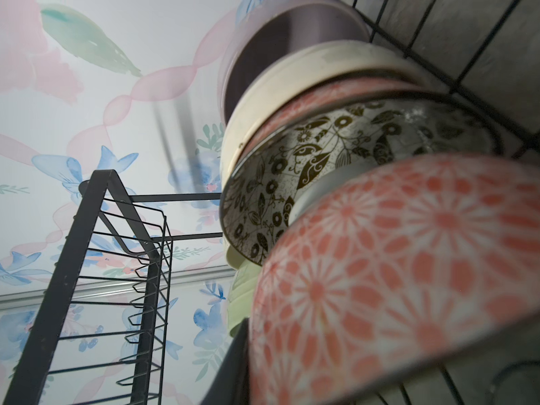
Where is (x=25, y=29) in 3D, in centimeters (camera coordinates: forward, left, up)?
(23.5, 24.7, 16.4)

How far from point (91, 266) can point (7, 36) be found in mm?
524

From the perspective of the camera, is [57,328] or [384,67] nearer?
[384,67]

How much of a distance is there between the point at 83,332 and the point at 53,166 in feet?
1.61

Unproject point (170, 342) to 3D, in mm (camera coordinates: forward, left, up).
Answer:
(634, 275, -360)

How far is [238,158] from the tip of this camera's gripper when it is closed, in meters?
0.07

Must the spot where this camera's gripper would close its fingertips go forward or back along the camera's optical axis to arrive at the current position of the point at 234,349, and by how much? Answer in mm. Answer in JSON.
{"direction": "back", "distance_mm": 19}

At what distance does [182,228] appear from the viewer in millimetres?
542

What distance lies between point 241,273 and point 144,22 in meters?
0.26

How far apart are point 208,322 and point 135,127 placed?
1.803 ft

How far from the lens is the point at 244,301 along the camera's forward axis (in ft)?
0.58

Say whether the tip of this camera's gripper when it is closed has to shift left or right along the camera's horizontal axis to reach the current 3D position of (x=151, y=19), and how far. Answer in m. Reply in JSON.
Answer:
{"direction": "left", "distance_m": 0.127}

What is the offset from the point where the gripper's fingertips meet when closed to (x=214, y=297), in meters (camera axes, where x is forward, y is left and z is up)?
(0.616, 0.177, -0.225)

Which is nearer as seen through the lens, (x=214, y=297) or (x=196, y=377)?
(x=196, y=377)

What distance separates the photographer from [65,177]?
38.0 centimetres

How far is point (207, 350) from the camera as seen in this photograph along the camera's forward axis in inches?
25.01

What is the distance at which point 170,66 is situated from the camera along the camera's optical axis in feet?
0.91

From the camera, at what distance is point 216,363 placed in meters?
0.62

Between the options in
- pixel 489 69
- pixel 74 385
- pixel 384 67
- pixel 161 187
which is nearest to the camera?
pixel 384 67

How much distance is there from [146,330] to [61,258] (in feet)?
0.62

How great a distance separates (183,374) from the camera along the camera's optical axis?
59.9 centimetres

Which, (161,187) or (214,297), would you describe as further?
(214,297)

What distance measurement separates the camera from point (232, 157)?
0.321 feet

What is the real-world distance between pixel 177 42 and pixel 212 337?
0.66m

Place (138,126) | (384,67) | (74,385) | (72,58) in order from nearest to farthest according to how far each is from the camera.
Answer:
(384,67), (72,58), (138,126), (74,385)

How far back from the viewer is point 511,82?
96 millimetres

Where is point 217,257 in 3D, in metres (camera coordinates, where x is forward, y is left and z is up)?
(0.691, 0.159, -0.156)
